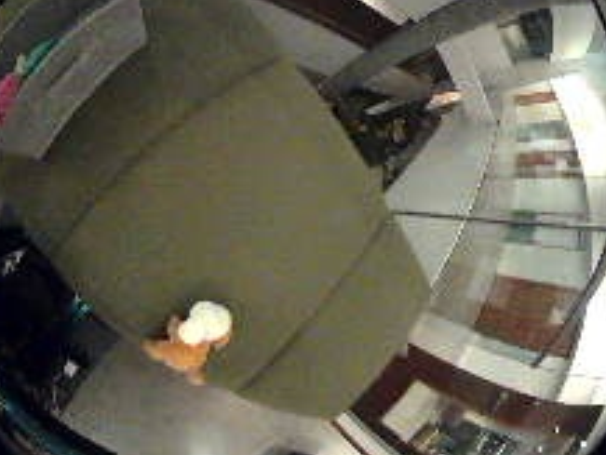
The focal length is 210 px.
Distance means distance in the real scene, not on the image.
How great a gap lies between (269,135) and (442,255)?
7.753 ft

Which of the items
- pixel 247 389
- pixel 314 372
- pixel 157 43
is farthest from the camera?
pixel 314 372

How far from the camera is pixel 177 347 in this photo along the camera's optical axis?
32.7 centimetres

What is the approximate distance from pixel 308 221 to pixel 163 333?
429 mm

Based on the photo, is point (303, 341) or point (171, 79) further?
point (303, 341)

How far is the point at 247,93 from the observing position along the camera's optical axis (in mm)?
401

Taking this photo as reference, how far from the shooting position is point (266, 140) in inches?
17.39

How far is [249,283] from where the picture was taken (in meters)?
0.466

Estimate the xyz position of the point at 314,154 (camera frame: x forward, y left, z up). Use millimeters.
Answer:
(503, -28, 180)

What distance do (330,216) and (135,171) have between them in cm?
46.2

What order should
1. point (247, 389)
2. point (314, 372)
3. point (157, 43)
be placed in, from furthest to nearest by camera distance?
point (314, 372) → point (247, 389) → point (157, 43)

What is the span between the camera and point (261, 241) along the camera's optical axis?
1.534 feet

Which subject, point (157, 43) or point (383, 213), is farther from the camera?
point (383, 213)

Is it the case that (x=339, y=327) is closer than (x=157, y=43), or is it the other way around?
(x=157, y=43)

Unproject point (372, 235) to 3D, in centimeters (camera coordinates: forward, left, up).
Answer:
(63.9, -21.7, -2.8)

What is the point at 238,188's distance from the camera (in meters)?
0.429

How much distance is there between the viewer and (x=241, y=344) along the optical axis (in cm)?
47.9

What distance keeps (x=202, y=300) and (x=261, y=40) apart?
2.035ft

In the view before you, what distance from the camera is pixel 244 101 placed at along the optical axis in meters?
0.402

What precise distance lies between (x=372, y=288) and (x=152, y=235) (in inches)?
25.08

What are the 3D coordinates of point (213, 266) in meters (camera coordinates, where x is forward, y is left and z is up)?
(0.421, 0.186, -0.085)

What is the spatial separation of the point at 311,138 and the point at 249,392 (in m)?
0.719

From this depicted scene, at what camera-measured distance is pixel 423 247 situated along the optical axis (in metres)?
2.303
